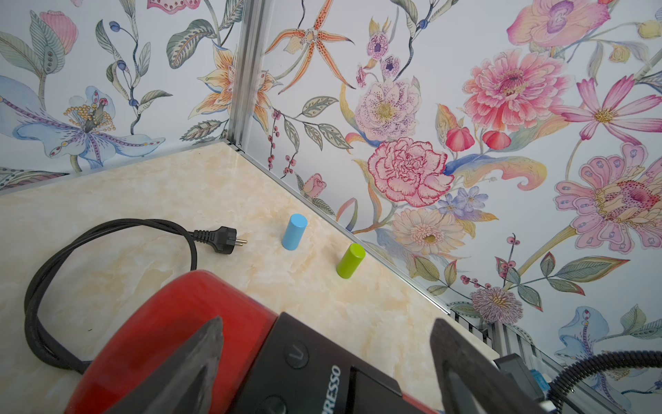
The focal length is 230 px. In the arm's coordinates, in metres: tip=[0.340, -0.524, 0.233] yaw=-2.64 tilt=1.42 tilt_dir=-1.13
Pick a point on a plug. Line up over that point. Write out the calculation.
Plug: pixel (221, 239)
Spot straight below the gripper: (311, 354)
Gap right in the picture ≈ -0.088 m
Gap up in the picture ≈ 0.193 m
Picture right, in the arm's axes = (cos(yaw), sin(yaw)) = (cos(-2.64), sin(-2.64)) = (-0.877, -0.481)
Picture up, in the arm's axes = (-sin(yaw), cos(yaw)) = (0.481, -0.877)
Move = gap right · picture right + gap up · picture up = -0.088 · (-0.877, -0.481) + 0.193 · (0.481, -0.877) = (0.170, -0.127) m
Target = tip + move = (0.340, -0.524) + (0.170, -0.127) = (0.510, -0.651) m
Distance to move = √(0.170² + (-0.127)²) = 0.212 m
Lined up already (within 0.02 m)? 0.212 ≥ 0.02, so no
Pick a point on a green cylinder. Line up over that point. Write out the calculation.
Green cylinder: pixel (355, 253)
Spot straight below the gripper: (311, 354)
Gap right in the picture ≈ 0.115 m
Gap up in the picture ≈ 0.216 m
Picture right, in the arm's axes = (cos(yaw), sin(yaw)) = (cos(-2.64), sin(-2.64)) = (-0.877, -0.481)
Picture up, in the arm's axes = (-sin(yaw), cos(yaw)) = (0.481, -0.877)
Move = gap right · picture right + gap up · picture up = 0.115 · (-0.877, -0.481) + 0.216 · (0.481, -0.877) = (0.003, -0.245) m
Target = tip + move = (0.340, -0.524) + (0.003, -0.245) = (0.343, -0.769) m
Distance to move = √(0.003² + (-0.245)²) = 0.245 m
Lined up already (within 0.02 m)? 0.245 ≥ 0.02, so no
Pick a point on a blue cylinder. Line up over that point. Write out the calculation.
Blue cylinder: pixel (297, 223)
Spot straight below the gripper: (311, 354)
Gap right in the picture ≈ 0.012 m, after correcting for the viewing angle (in raw pixels, the point is left of the landing spot)
Gap up in the picture ≈ 0.240 m
Picture right, in the arm's axes = (cos(yaw), sin(yaw)) = (cos(-2.64), sin(-2.64)) = (-0.877, -0.481)
Picture up, in the arm's axes = (-sin(yaw), cos(yaw)) = (0.481, -0.877)
Move = gap right · picture right + gap up · picture up = 0.012 · (-0.877, -0.481) + 0.240 · (0.481, -0.877) = (0.105, -0.216) m
Target = tip + move = (0.340, -0.524) + (0.105, -0.216) = (0.445, -0.740) m
Distance to move = √(0.105² + (-0.216)²) = 0.240 m
Lined up already (within 0.02 m)? 0.240 ≥ 0.02, so no
